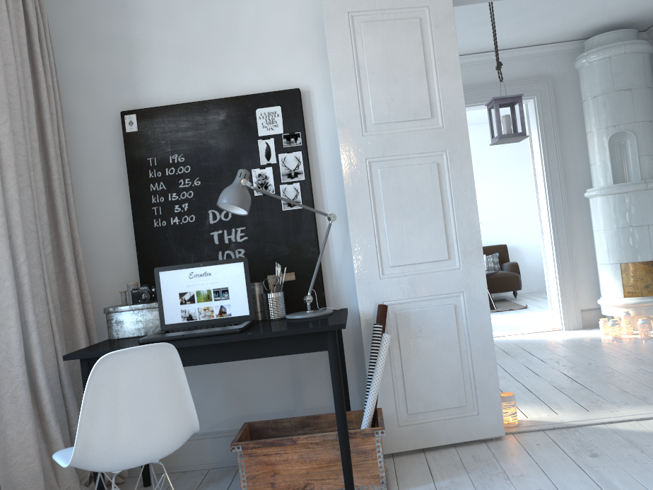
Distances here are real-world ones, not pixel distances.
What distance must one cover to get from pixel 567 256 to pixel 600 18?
221cm

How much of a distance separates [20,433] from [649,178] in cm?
532

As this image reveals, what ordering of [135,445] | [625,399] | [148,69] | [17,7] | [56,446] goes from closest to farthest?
[135,445] < [56,446] < [17,7] < [148,69] < [625,399]

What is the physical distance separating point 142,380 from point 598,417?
243 centimetres

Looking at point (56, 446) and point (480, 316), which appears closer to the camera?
point (56, 446)

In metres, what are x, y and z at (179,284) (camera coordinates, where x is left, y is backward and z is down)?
(0.69, -2.93, 0.19)

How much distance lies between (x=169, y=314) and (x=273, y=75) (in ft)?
4.43

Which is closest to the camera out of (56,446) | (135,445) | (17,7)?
(135,445)

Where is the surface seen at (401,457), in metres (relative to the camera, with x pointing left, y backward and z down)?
(-0.37, -3.09, 1.05)

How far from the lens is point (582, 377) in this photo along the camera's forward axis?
4228 mm

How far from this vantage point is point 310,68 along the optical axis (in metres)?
3.29

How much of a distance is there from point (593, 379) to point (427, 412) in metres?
1.62

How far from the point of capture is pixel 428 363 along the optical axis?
3.13 meters

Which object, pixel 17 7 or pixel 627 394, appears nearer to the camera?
pixel 17 7

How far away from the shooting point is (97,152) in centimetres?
335

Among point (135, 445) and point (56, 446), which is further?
point (56, 446)

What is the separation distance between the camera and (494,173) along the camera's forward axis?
10.2 meters

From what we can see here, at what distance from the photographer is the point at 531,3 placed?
498cm

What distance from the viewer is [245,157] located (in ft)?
10.7

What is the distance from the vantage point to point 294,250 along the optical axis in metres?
3.23

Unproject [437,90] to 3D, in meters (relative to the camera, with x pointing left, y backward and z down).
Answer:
(-0.56, -3.17, -0.78)

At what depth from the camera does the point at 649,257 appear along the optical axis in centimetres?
555

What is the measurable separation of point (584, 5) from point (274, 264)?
12.1 ft
